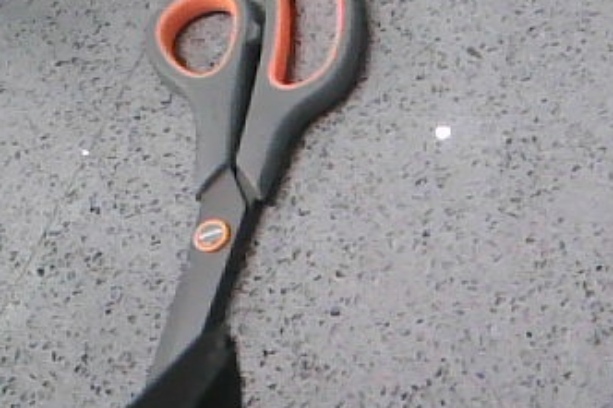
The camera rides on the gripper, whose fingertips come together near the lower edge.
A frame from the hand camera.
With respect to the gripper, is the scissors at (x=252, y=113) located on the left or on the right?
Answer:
It's left for the scissors at (x=252, y=113).
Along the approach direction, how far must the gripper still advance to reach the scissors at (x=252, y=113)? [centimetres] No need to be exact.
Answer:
It's 18 cm.
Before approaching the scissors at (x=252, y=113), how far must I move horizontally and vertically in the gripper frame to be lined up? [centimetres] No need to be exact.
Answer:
Move 6 cm to the left and 2 cm down.
